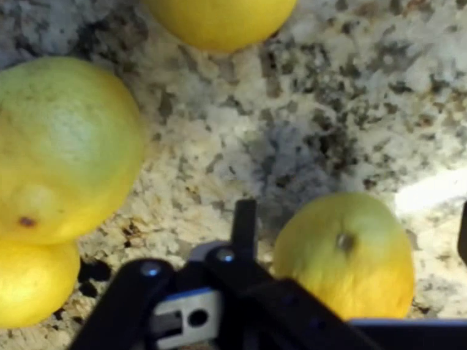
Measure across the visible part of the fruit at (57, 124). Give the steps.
Physical size ≈ 6.6 cm
Edges: (2, 236), (88, 63)
Size in pixels = √((88 - 2)² + (236 - 63)²) = 193 px
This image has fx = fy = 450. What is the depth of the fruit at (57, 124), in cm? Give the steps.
Depth = focal length · physical size / size in pixels = 450 · 6.6 / 193 = 15.4 cm
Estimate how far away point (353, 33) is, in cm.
17.1
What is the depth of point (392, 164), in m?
0.194
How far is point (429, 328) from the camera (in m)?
0.095
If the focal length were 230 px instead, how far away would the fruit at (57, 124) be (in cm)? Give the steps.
Depth = focal length · physical size / size in pixels = 230 · 6.6 / 193 = 7.9 cm
